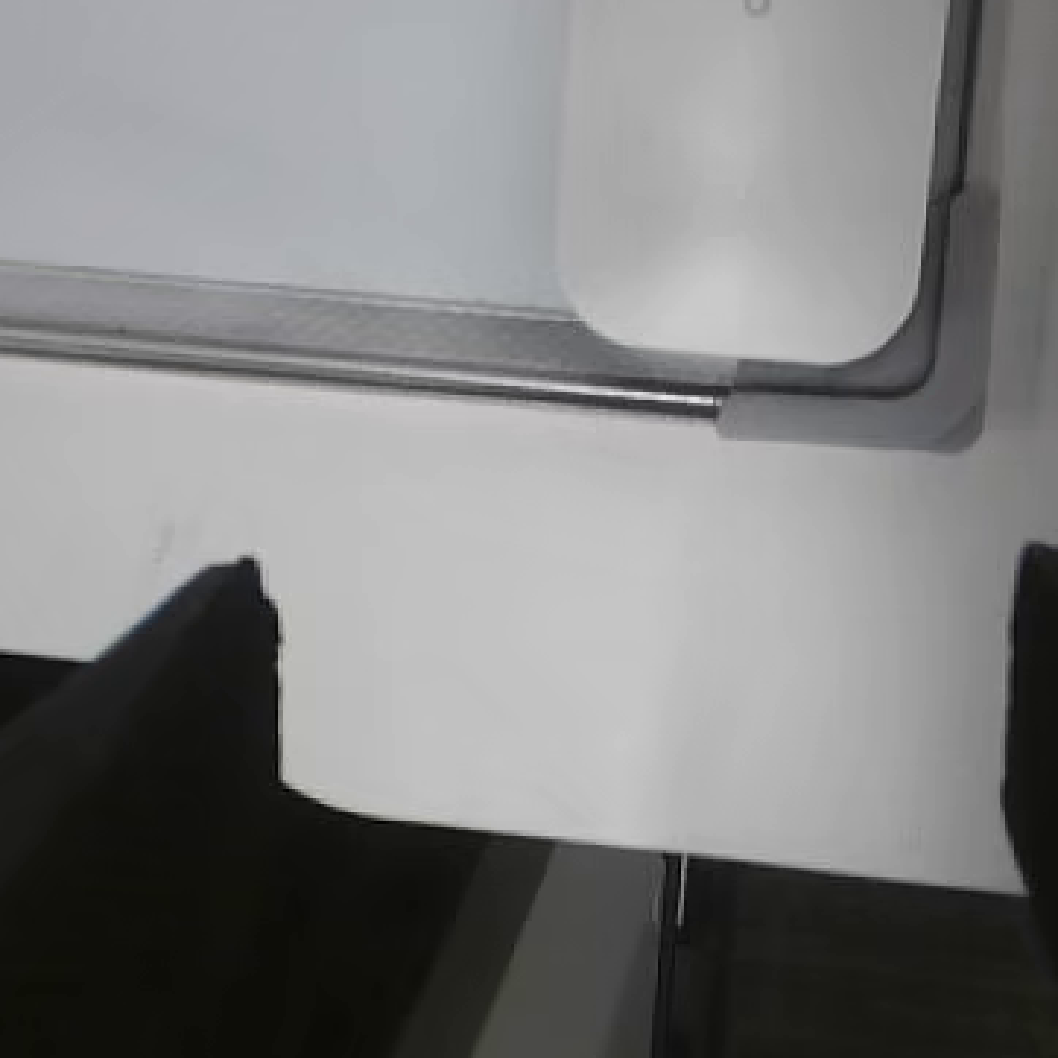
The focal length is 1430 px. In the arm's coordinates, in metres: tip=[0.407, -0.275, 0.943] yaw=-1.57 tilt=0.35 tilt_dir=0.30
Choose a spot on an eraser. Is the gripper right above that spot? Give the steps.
Eraser: at (758, 27)
Spot straight below the gripper: (702, 415)
Offset right in the image ~ 0.010 m
Offset up in the image ~ 0.067 m
Image right, in the arm's axes = (cos(yaw), sin(yaw)) = (cos(-1.57), sin(-1.57)) = (0.001, -1.000)
Image up, in the arm's axes = (-sin(yaw), cos(yaw)) = (1.000, 0.001)
Move = offset right * image right + offset up * image up = 0.010 * (0.001, -1.000) + 0.067 * (1.000, 0.001) = (0.067, -0.010) m
Goal = tip + move = (0.407, -0.275) + (0.067, -0.010) = (0.474, -0.285) m
Distance to move = sqrt(0.067**2 + (-0.010)**2) = 0.068 m
Lined up (within 0.02 m)? 0.068 >= 0.02, so no
